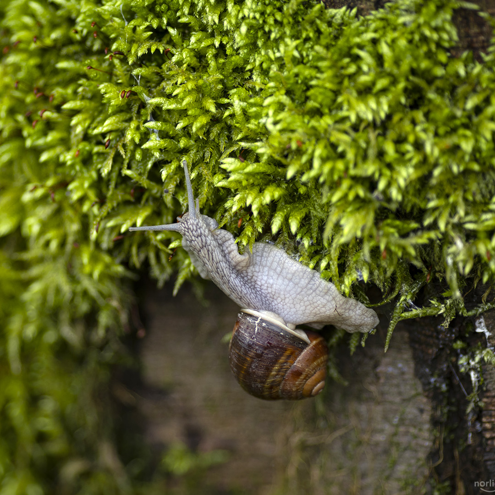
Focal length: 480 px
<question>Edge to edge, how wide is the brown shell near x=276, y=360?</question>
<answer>Around 33 mm.</answer>
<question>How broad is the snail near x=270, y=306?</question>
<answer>Around 37 mm.</answer>
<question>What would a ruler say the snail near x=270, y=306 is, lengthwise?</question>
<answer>Around 87 mm.</answer>
